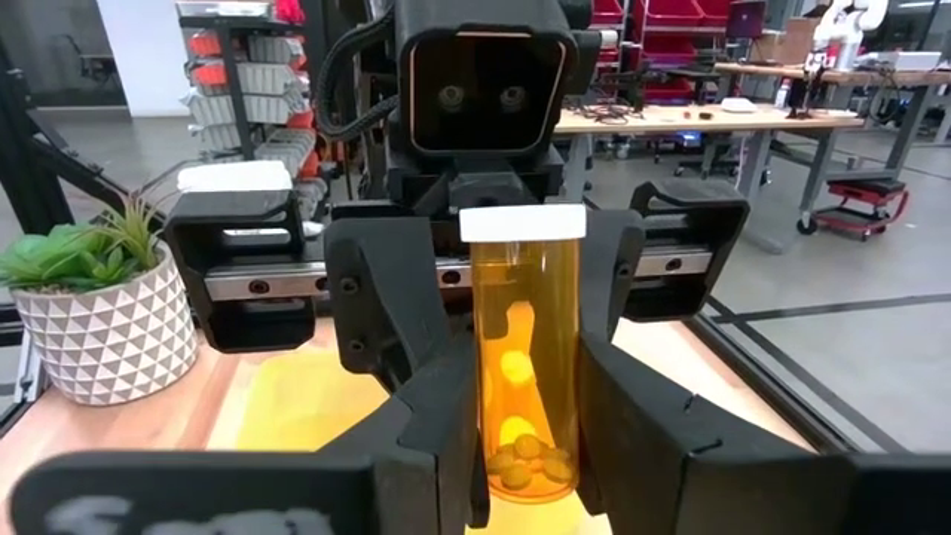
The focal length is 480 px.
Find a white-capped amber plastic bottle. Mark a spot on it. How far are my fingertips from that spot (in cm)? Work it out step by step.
Where the fingertips would meet: pixel (524, 351), depth: about 10.9 cm
White-capped amber plastic bottle: pixel (523, 238), depth: about 9.4 cm
Forward = object depth - fingertip depth = 9.4 - 10.9 = -1.5 cm
Right of the fingertips: about -0.2 cm
Down from the fingertips: about -2.5 cm
Total distance = sqrt(forward^2 + right^2 + down^2) = sqrt((-1.5)^2 + (-0.2)^2 + (-2.5)^2) = 2.9 cm
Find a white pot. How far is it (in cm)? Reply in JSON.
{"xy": [113, 333], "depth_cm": 43.8}
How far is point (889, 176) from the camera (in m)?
3.021
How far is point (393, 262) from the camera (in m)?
0.130
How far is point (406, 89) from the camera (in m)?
0.146
